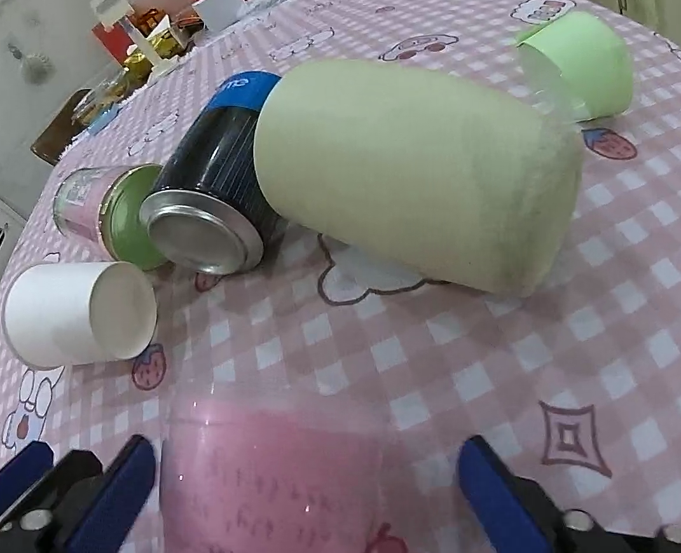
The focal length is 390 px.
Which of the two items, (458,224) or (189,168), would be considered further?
(189,168)

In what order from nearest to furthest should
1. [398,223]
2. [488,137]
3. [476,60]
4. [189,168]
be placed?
[488,137] → [398,223] → [189,168] → [476,60]

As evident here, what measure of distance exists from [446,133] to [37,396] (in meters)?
0.310

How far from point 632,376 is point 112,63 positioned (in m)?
1.386

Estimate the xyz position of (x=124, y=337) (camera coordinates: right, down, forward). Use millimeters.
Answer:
(-113, 30, 182)

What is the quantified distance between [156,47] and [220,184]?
2.472ft

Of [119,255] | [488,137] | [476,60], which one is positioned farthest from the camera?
[476,60]

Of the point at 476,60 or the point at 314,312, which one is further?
the point at 476,60

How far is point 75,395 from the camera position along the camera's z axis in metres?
0.202

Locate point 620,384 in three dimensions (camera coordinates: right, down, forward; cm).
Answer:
(9.6, 3.2, 10.5)

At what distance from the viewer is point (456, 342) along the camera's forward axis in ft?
0.450

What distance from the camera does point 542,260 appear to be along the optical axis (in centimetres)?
11.5

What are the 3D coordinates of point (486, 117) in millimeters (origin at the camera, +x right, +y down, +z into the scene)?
(41, -46, 99)

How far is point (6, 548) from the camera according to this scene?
0.041 m

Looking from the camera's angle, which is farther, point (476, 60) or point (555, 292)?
point (476, 60)

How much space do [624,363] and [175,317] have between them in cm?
21.2

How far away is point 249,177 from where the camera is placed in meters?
0.171

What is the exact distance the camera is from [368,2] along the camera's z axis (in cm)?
43.1

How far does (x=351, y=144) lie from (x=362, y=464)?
0.303ft

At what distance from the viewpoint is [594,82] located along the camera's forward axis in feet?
0.475

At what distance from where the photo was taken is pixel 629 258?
0.128 metres

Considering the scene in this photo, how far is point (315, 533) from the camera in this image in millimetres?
76

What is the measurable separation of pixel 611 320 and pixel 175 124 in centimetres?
44.5
